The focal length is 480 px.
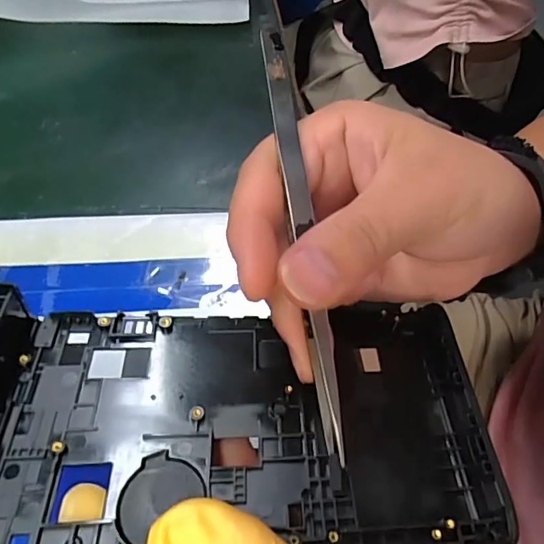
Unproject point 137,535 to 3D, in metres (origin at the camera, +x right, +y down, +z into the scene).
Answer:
(-0.033, 0.065, 0.126)

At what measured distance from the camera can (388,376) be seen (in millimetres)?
159

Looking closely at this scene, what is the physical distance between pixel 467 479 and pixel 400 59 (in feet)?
1.285

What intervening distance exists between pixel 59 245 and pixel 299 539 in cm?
20.1

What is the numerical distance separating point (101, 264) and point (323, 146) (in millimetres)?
155

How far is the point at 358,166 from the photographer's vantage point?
14.7cm

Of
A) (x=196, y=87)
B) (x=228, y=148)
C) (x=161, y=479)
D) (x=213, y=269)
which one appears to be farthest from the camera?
(x=196, y=87)

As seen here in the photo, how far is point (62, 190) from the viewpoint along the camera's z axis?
0.958 ft

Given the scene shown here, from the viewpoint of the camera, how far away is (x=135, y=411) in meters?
0.145

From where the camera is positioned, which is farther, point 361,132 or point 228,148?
point 228,148

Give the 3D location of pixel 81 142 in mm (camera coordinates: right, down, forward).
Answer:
(-124, -86, 316)

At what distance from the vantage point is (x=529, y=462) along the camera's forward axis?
0.903ft

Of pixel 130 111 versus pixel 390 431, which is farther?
pixel 130 111

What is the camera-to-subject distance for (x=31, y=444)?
0.452 feet

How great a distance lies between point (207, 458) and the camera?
0.137 meters

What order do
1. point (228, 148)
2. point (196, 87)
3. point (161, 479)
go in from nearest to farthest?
point (161, 479) < point (228, 148) < point (196, 87)

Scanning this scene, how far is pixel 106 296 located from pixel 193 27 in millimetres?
239

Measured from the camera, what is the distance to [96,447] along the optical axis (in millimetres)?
138

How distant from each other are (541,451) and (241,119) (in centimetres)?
28.1

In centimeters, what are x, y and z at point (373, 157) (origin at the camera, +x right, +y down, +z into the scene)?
(3.2, -3.6, 14.5)

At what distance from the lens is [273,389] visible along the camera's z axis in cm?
15.1

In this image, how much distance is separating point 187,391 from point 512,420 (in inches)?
9.33

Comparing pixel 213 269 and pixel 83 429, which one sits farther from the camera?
pixel 213 269
